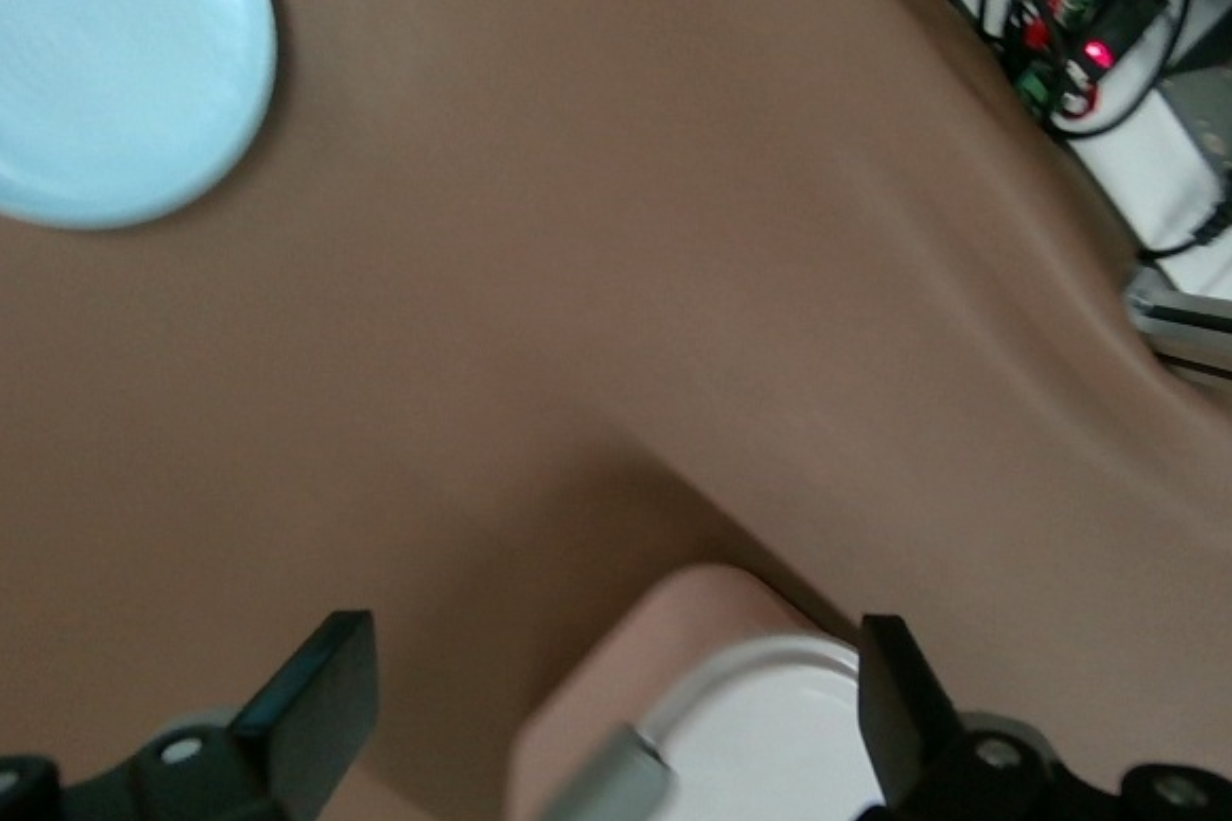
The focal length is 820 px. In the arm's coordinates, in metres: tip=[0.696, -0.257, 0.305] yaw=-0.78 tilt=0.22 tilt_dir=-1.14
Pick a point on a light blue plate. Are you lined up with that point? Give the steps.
Light blue plate: pixel (126, 1)
Spot straight below the gripper: (535, 372)
Offset right in the image ≈ -0.185 m
Offset up in the image ≈ 0.191 m
Image right, in the arm's axes = (cos(yaw), sin(yaw)) = (cos(-0.78), sin(-0.78)) = (0.711, -0.703)
Image up, in the arm's axes = (-sin(yaw), cos(yaw)) = (0.703, 0.711)
Move = offset right × image right + offset up × image up = -0.185 × (0.711, -0.703) + 0.191 × (0.703, 0.711) = (0.003, 0.266) m
New position = tip + move = (0.696, -0.257) + (0.003, 0.266) = (0.699, 0.009) m
Distance to move = √(0.003² + 0.266²) = 0.266 m
Lined up (within 0.02 m)? 0.266 ≥ 0.02, so no
